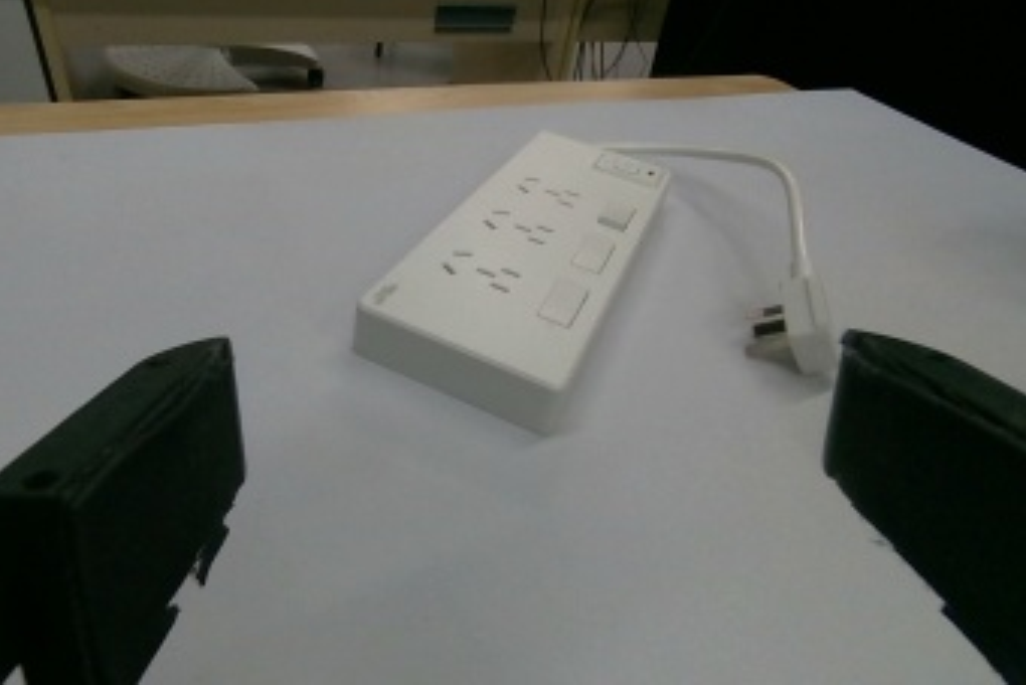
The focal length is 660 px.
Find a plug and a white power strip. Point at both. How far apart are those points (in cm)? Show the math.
Plug: pixel (792, 324), depth ~ 27.4 cm
White power strip: pixel (481, 315), depth ~ 25.5 cm
Difference in the image plane ~ 13.1 cm
Depth difference = 27.4 - 25.5 = 1.9 cm
Distance = sqrt(difference in the image plane**2 + depth difference**2) = sqrt(13.1**2 + 1.9**2) = 13.2 cm
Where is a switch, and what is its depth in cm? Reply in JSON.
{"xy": [559, 309], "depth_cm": 26.6}
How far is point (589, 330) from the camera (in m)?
0.26
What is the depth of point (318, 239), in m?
0.33
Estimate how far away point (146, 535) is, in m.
0.07
